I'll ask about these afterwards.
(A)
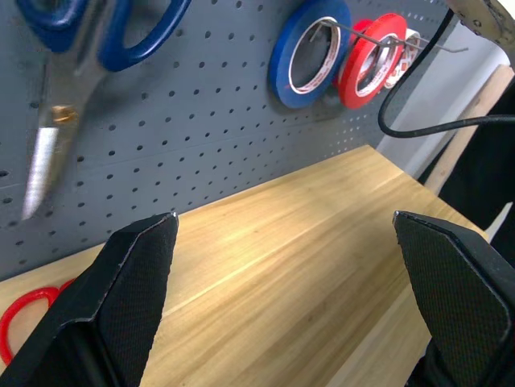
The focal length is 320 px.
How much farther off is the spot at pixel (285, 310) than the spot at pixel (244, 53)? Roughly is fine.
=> approximately 49 mm
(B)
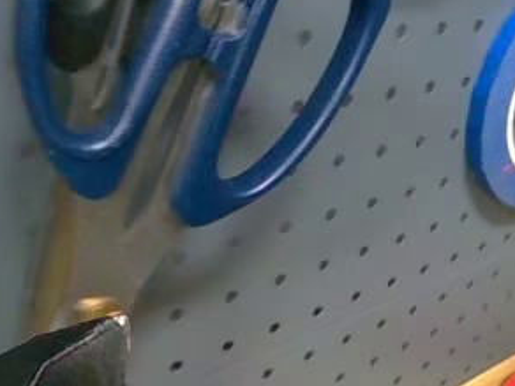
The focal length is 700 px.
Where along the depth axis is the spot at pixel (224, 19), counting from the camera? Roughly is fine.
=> approximately 155 mm
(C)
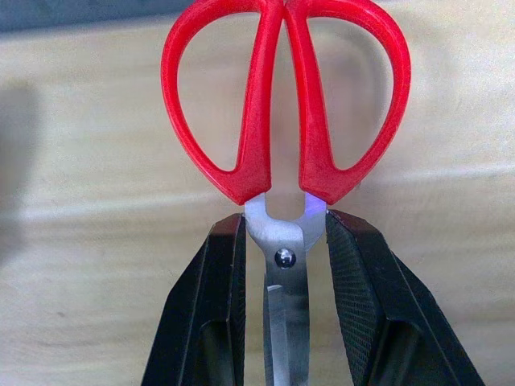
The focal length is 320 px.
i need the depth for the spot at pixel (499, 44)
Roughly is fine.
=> approximately 134 mm
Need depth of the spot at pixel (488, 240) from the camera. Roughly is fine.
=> approximately 112 mm
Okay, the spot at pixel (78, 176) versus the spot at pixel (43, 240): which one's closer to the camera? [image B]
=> the spot at pixel (78, 176)
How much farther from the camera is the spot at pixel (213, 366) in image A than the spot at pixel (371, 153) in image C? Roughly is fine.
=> 149 mm
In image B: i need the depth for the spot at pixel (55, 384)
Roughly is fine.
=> approximately 79 mm
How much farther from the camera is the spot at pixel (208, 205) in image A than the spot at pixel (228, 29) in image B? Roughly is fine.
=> 242 mm
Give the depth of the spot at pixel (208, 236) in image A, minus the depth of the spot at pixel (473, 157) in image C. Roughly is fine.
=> 240 mm
